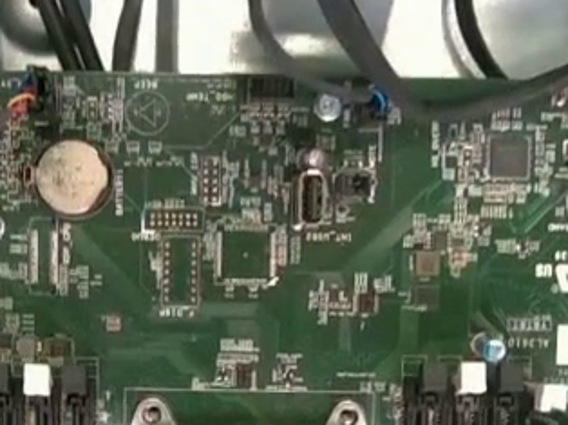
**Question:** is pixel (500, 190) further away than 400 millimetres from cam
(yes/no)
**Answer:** No

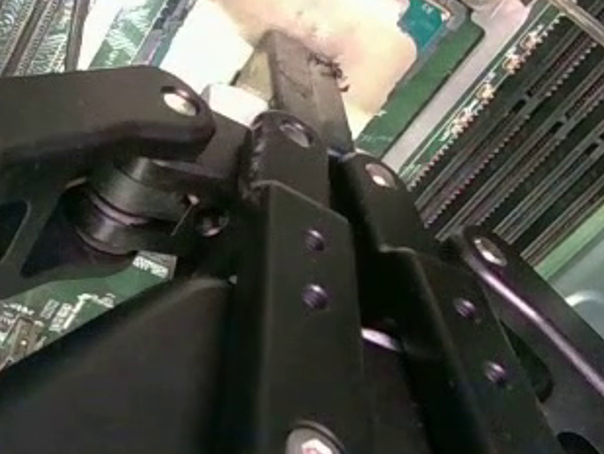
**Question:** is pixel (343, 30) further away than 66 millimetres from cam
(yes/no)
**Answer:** Yes

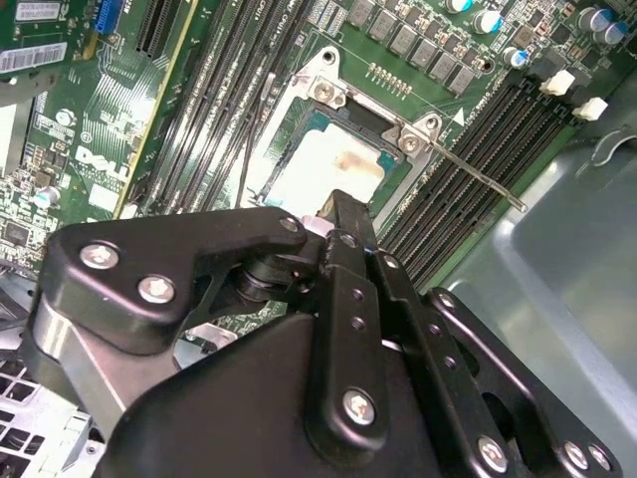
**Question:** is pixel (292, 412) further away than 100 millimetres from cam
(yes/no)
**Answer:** No

